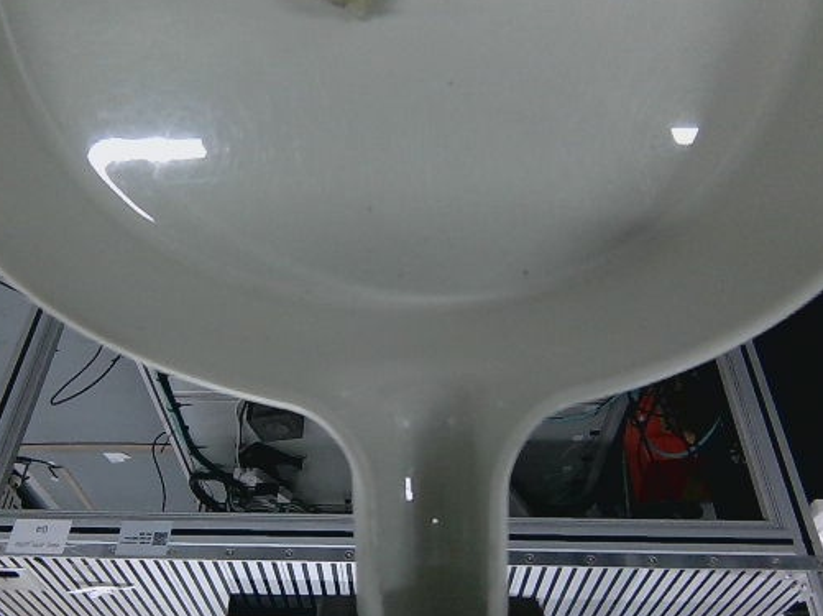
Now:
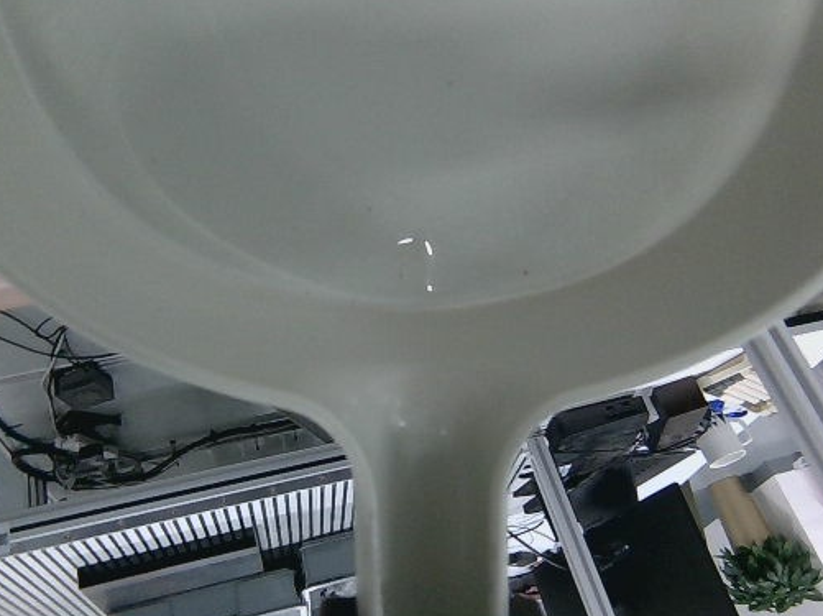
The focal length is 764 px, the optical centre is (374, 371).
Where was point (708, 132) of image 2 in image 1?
out of view
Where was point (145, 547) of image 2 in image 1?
[308, 590]
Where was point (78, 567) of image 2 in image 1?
[231, 593]
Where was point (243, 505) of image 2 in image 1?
hidden
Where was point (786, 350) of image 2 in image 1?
out of view
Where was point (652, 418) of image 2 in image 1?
out of view
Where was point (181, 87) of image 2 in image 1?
out of view
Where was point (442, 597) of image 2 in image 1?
moved
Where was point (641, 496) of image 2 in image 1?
out of view
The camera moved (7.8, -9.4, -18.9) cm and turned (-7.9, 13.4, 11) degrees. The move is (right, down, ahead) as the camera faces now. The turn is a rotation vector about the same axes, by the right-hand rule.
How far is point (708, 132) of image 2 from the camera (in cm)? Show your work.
Same point in image 1: out of view, so can't triangulate
Depth ~ 18.9 cm
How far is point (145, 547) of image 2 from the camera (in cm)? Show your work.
Same point in image 1: (308, 590)
Lens distortion: small
Corrected for the turn = (308, 590) rotated by (7.9, -13.4, -11) degrees = (161, 512)
Disparity in y = 512 - 547 = -35 px
Pixels from centre = 512 - 371 = 141 px
Depth = (focal length * move down - pixels from centre * move ahead) / disparity = (764 * (-9.4) - 141 * (-18.9)) / (-35) = (-7181.6 - (-2664.9)) / (-35) = -4516.7 / (-35) = 129.0 cm
